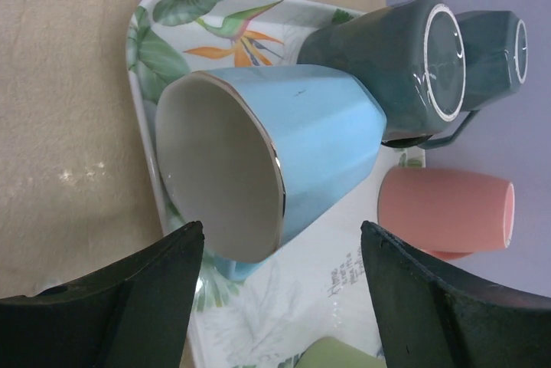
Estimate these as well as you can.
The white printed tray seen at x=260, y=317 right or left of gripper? left
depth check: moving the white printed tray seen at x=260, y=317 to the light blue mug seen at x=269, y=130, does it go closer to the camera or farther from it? closer
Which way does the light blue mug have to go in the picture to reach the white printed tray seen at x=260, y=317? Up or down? down
